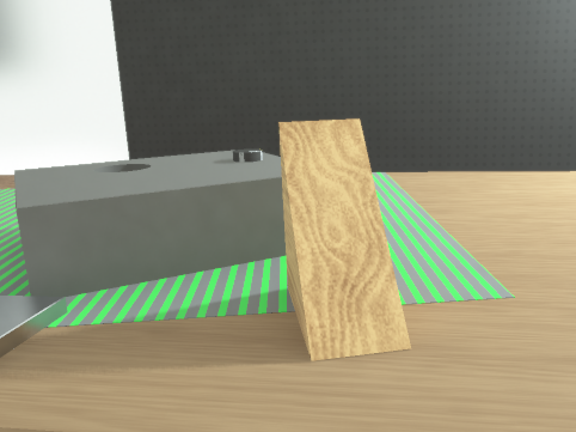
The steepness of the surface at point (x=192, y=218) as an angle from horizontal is 90°.
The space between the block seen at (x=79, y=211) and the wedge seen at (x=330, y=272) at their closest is 55 millimeters.
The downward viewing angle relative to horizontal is 13°.
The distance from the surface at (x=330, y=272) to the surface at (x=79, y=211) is 148 millimeters.
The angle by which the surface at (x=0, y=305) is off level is 0°.
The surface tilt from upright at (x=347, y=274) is 44°.
